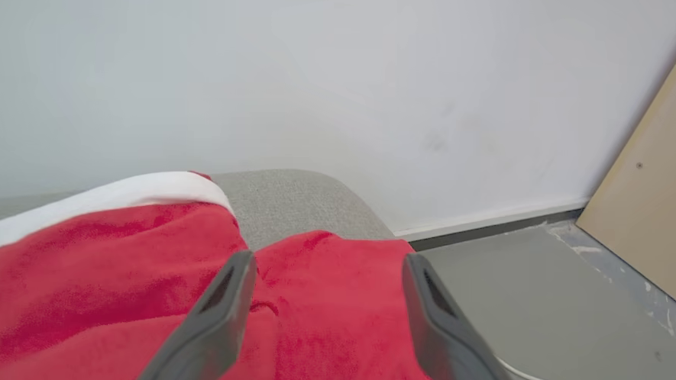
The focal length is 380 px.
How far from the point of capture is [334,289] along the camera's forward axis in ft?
0.77

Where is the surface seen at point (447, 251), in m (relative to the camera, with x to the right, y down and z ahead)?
(0.245, 0.137, 0.839)

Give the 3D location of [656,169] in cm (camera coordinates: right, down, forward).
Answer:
(69.0, -4.6, 81.3)

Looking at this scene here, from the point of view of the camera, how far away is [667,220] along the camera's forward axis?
804 millimetres

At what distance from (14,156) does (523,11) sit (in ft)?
2.27

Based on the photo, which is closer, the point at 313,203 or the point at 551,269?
the point at 313,203

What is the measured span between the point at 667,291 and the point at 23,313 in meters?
1.10

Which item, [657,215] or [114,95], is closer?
[114,95]

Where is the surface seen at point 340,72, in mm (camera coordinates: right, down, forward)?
(3, -157, 512)

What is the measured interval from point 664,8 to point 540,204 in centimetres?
44.3

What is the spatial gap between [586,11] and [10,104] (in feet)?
2.61

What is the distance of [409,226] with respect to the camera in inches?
30.22

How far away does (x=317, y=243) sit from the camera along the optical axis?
0.28 m

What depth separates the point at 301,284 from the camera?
0.771 feet

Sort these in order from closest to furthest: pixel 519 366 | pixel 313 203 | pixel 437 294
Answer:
pixel 437 294 → pixel 313 203 → pixel 519 366

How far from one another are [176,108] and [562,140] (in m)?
0.74

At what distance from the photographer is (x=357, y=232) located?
32.9 centimetres

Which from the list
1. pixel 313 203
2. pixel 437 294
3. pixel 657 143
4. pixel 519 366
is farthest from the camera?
pixel 657 143

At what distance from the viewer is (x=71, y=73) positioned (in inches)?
15.43

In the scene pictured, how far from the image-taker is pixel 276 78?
482mm

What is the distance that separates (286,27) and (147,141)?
219 millimetres

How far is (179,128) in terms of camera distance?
470 mm

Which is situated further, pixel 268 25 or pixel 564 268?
pixel 564 268
